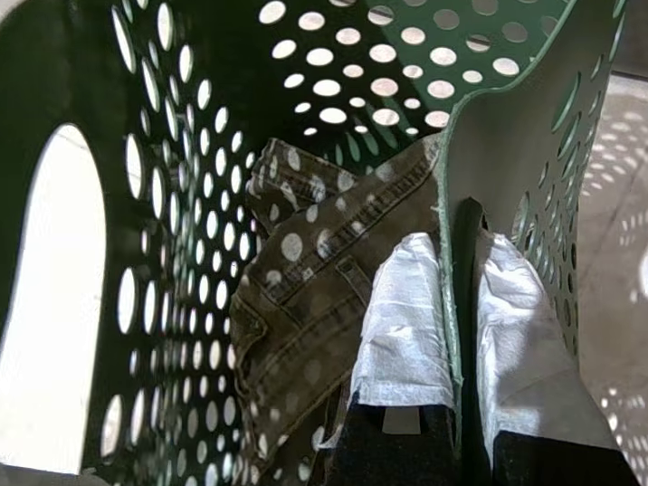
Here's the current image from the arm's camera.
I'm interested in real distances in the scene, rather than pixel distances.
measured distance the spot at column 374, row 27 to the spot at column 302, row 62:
3.3cm
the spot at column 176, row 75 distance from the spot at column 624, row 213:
60.5cm
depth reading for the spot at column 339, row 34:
24.3cm
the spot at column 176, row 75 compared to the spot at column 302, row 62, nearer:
the spot at column 176, row 75
